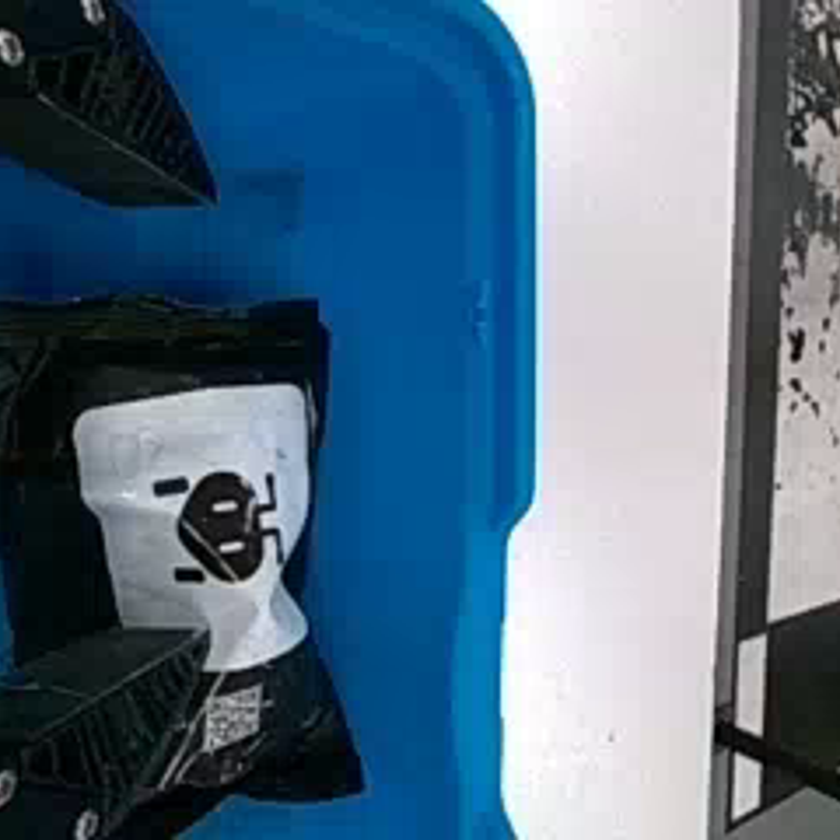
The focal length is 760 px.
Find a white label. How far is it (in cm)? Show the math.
Position in the image: (194, 470)
Edge pixels: (186, 393), (226, 670)
Apparent span = sqrt((226 - 186)**2 + (670 - 393)**2) = 280 px
True span ~ 6.9 cm
Depth = focal length * true span / apparent span = 760 * 6.9 / 280 = 18.7 cm
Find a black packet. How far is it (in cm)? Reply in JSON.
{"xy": [148, 397], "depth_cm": 17.4}
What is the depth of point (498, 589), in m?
0.19
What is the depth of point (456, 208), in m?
0.18
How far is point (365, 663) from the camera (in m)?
0.21
